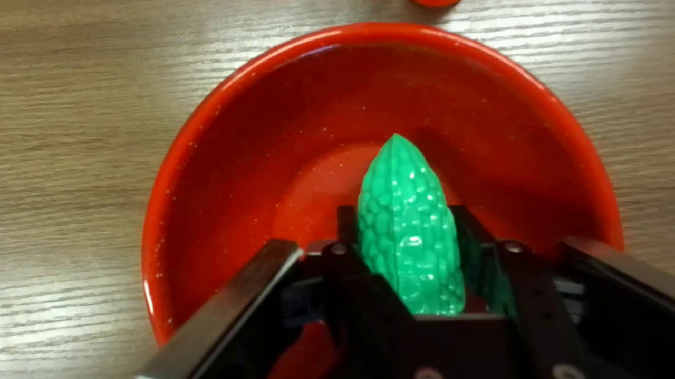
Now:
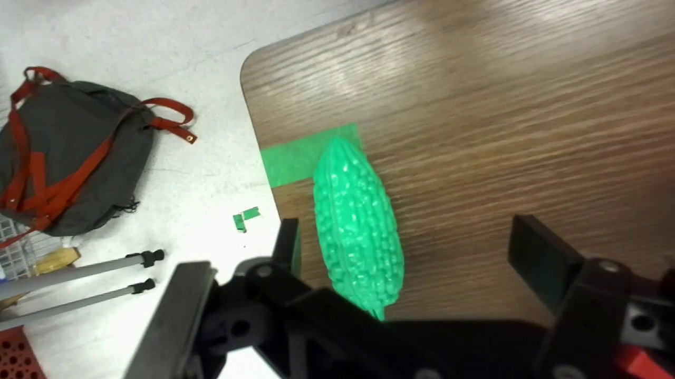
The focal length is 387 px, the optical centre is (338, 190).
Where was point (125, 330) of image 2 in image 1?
out of view
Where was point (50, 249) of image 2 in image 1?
out of view
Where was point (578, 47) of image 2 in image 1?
out of view
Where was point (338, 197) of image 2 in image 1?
moved
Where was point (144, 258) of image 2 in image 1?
out of view
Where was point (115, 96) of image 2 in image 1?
out of view
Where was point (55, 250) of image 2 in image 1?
out of view
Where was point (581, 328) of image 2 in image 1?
on the gripper
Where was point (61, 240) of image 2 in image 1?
out of view
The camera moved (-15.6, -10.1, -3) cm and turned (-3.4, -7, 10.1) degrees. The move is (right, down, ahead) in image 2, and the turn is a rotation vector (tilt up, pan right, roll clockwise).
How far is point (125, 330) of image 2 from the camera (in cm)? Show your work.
In image 1: out of view, so can't triangulate
Depth by eye ≈ 105.8 cm
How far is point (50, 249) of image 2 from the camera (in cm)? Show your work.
In image 1: out of view, so can't triangulate
Depth by eye ≈ 105.6 cm
